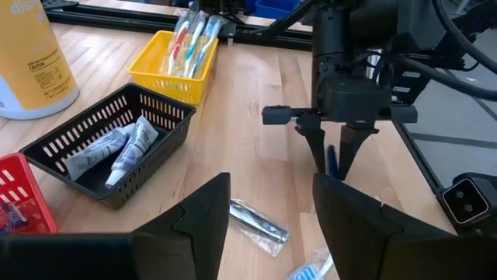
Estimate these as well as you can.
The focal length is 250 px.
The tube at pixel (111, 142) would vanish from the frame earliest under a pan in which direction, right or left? right
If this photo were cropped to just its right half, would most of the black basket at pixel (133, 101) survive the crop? no
